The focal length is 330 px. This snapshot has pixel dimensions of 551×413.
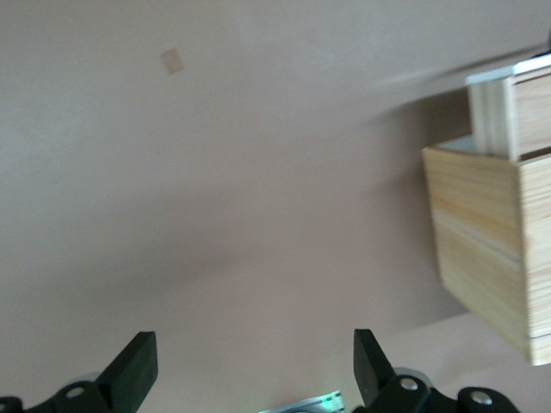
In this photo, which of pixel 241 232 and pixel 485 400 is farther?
pixel 241 232

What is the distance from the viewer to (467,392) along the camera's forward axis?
3.87 inches

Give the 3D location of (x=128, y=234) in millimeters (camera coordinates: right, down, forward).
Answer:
(-237, 38, 527)

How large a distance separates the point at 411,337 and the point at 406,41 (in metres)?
0.509

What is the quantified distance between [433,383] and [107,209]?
2.244 ft

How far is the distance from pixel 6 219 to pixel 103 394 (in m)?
0.535

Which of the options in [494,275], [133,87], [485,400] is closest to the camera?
[485,400]

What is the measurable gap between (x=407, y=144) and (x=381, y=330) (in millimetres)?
340

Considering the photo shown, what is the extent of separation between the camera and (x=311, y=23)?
463 mm

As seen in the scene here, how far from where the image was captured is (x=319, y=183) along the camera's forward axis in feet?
1.730

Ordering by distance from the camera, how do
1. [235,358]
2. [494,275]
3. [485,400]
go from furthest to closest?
[235,358] > [494,275] > [485,400]

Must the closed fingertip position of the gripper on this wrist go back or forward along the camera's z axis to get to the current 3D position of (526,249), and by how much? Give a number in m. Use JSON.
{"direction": "forward", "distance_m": 0.187}

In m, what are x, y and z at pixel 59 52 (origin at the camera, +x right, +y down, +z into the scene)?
(-0.297, -0.214, 0.450)

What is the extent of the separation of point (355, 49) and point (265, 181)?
23.2 centimetres

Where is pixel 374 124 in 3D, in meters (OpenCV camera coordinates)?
(0.146, -0.131, 0.508)

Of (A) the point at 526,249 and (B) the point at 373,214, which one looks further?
(B) the point at 373,214

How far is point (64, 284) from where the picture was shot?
0.541m

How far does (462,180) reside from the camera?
1.442 ft

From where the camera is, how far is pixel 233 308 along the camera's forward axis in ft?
1.894

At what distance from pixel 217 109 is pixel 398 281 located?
0.418 meters

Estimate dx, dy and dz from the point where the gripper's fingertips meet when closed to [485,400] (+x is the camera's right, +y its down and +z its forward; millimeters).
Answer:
(68, -9, -72)

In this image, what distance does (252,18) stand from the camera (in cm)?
45.5

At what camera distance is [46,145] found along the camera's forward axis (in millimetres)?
481

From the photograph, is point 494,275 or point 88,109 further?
point 88,109

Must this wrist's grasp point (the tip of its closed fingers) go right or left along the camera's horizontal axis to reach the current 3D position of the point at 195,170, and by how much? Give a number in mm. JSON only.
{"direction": "left", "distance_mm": 115}

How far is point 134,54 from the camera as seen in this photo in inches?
17.99

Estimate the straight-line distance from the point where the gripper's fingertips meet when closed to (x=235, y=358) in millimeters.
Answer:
493
